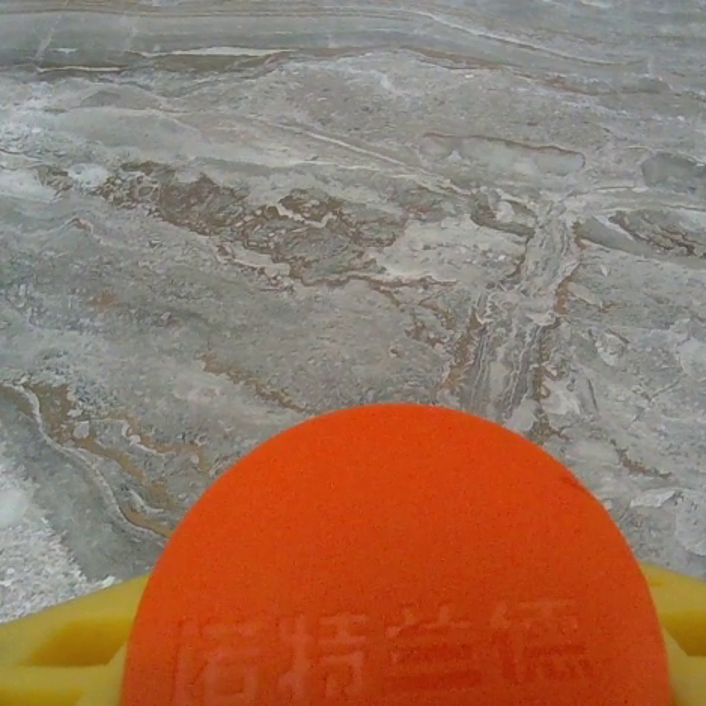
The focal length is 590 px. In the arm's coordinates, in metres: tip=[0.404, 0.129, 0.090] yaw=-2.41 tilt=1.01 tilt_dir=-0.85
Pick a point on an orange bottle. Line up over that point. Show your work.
Orange bottle: at (393, 572)
Spot straight below the gripper: (401, 584)
Offset right in the image: about -0.001 m
Offset up in the image: about -0.007 m, ignoring height (the point only appears above the landing spot because of the viewpoint)
Image right, in the arm's axes = (cos(yaw), sin(yaw)) = (cos(-2.41), sin(-2.41)) = (-0.744, -0.668)
Image up, in the arm's axes = (-sin(yaw), cos(yaw)) = (0.668, -0.744)
Move = offset right * image right + offset up * image up = -0.001 * (-0.744, -0.668) + (-0.007) * (0.668, -0.744) = (-0.004, 0.006) m
New position = tip + move = (0.404, 0.129) + (-0.004, 0.006) = (0.400, 0.135) m
Length of the move = sqrt((-0.004)^2 + 0.006^2) = 0.007 m
Lined up to begin with (within 0.02 m)? 0.007 < 0.02, so yes
